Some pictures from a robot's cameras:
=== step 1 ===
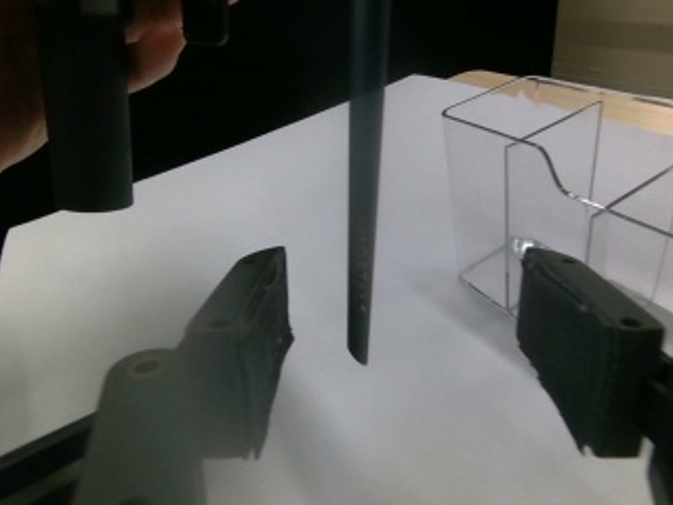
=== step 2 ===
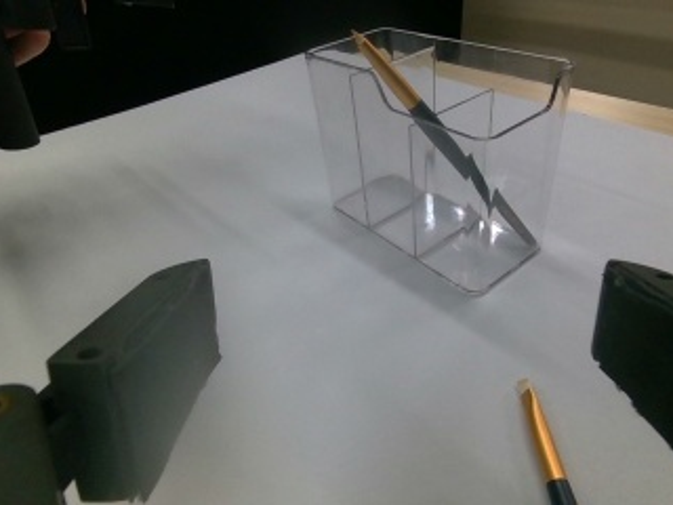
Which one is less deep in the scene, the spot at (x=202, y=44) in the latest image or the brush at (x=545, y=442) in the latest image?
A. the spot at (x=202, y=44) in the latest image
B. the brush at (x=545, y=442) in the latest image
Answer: B.
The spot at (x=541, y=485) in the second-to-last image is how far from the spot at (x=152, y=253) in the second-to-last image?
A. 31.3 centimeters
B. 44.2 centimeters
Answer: A.
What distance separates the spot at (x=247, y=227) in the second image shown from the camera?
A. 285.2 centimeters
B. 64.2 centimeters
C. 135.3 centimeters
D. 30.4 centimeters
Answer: D.
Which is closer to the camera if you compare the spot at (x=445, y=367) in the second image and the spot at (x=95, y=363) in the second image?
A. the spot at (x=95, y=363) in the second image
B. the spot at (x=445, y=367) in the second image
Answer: A.
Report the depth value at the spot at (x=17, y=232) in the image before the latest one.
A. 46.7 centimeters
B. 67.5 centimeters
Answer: A.
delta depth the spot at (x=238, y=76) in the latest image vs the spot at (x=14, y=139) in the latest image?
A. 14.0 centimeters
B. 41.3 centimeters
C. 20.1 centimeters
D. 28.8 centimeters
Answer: D.
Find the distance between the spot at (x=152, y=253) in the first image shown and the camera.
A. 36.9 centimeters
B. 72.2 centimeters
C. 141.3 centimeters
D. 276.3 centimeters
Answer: A.
